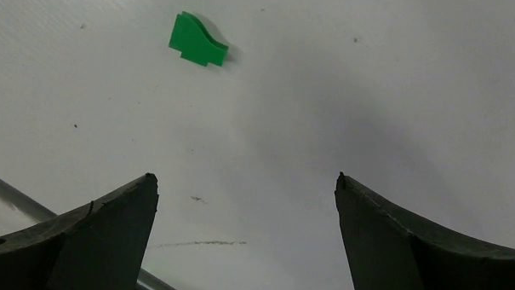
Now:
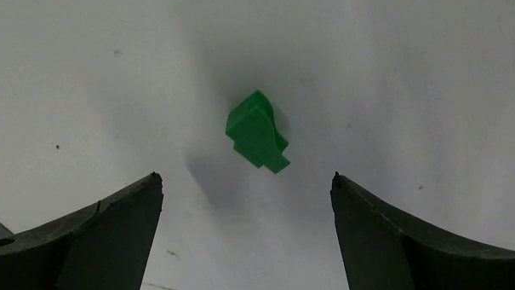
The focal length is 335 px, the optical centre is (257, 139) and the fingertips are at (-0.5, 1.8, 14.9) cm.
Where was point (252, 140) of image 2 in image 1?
[193, 45]
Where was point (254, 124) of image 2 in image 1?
[189, 32]
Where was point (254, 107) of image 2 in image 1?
[180, 17]
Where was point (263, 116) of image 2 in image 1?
[192, 23]
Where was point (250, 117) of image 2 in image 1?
[180, 25]
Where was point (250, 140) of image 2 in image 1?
[191, 46]
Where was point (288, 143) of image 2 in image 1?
[229, 47]
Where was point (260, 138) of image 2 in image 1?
[199, 42]
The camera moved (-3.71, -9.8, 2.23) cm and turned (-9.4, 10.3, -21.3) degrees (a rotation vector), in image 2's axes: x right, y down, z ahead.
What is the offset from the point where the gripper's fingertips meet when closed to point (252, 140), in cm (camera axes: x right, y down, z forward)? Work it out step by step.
In image 1: (193, 45)
Lens distortion: small
Without the rotation = (193, 45) rotated by (9.4, -10.3, 21.3) degrees = (177, -54)
Disparity in y = -54 - 140 = -194 px
Pixels from centre = -54 - 139 = -193 px
Depth = (focal length * move down - pixels from centre * move ahead) / disparity = (335 * (-9.8) - (-193) * 2.23) / (-194) = (-3283 - (-430.39)) / (-194) = -2852.61 / (-194) = 14.7 cm
Right of the camera = (x - centre x) * depth / focal length = (252 - 257) * 14.7 / 335 = -0.2 cm
Down from the camera = (y - centre y) * depth / focal length = (140 - 139) * 14.7 / 335 = 0.0 cm
From the fingertips = (right, down, depth) - fingertips = (-0.2, 0.0, 14.7) - (-0.5, 1.8, 14.9) = (0.3, -1.8, -0.2) cm
Between the fingers? maybe
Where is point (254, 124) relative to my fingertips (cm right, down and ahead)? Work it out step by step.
In image 1: (189, 32)
Lens distortion: small
Without the rotation = (189, 32) rotated by (9.4, -10.3, 21.3) degrees = (178, -70)
Disparity in y = -70 - 124 = -194 px
Pixels from centre = -70 - 139 = -209 px
Depth = (focal length * move down - pixels from centre * move ahead) / disparity = (335 * (-9.8) - (-209) * 2.23) / (-194) = (-3283 - (-466.07)) / (-194) = -2816.93 / (-194) = 14.5 cm
Right of the camera = (x - centre x) * depth / focal length = (254 - 257) * 14.5 / 335 = -0.1 cm
Down from the camera = (y - centre y) * depth / focal length = (124 - 139) * 14.5 / 335 = -0.6 cm
From the fingertips = (right, down, depth) - fingertips = (-0.1, -0.6, 14.5) - (-0.5, 1.8, 14.9) = (0.4, -2.4, -0.4) cm
Between the fingers? no
